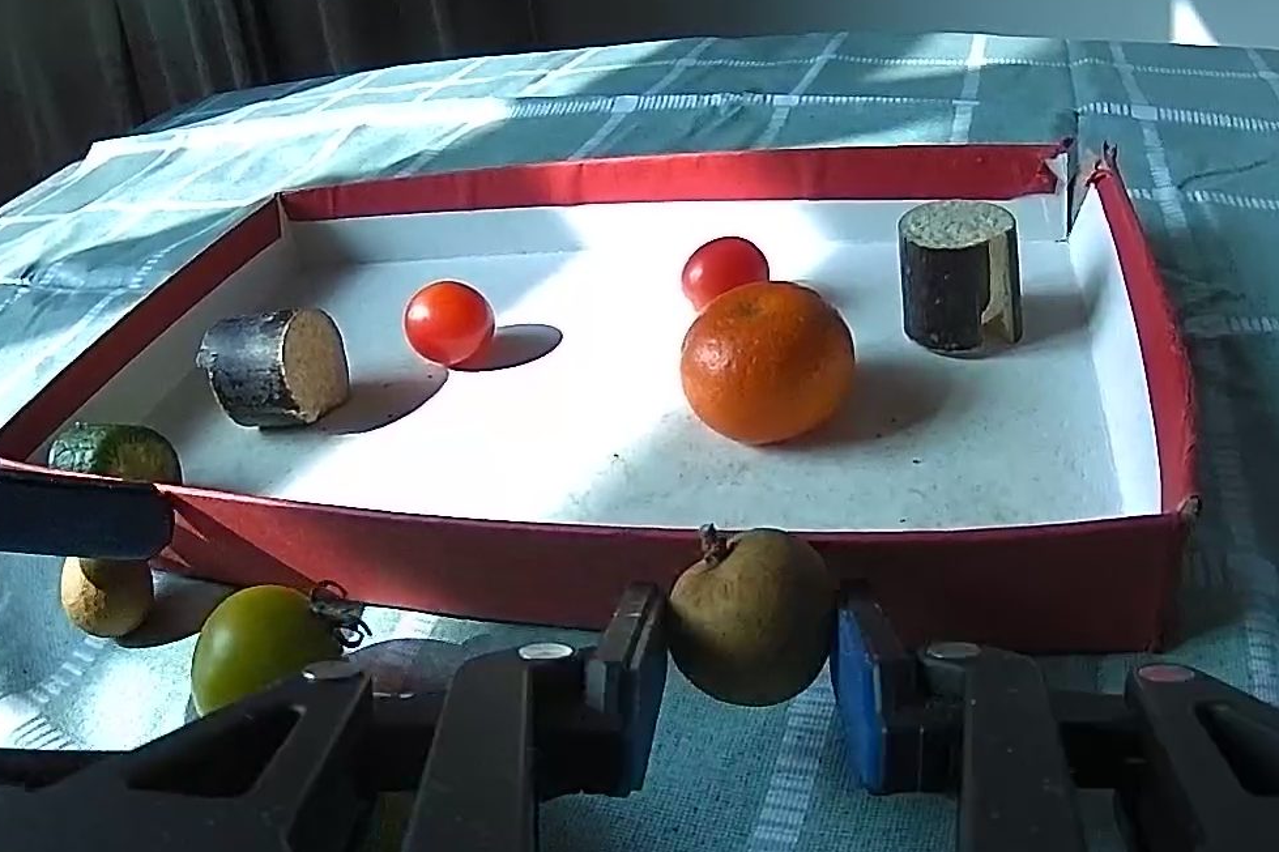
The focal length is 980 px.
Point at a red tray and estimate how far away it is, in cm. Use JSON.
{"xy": [523, 548], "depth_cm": 18.4}
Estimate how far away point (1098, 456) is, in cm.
22.8
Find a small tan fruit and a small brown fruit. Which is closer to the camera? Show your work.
Small tan fruit: at (105, 596), depth ≈ 19.6 cm
Small brown fruit: at (751, 613), depth ≈ 13.4 cm
Compare the depths: 13.4 < 19.6
Answer: small brown fruit
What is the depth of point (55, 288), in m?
0.417
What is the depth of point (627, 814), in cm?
16.0
